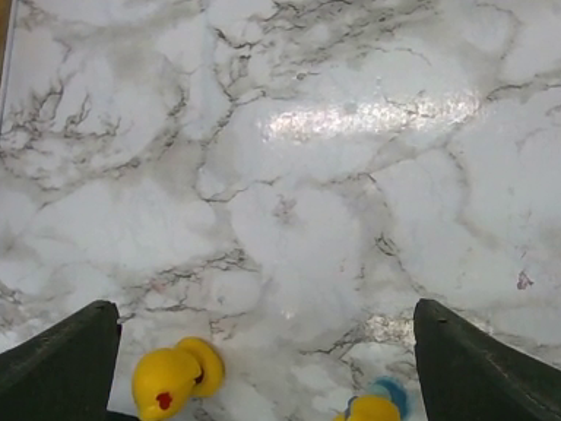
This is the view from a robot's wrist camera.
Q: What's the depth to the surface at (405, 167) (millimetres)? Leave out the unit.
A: 291
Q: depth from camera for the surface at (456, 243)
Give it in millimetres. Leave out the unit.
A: 282
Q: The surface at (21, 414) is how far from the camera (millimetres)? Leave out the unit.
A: 93
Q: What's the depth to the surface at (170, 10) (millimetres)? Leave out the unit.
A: 353
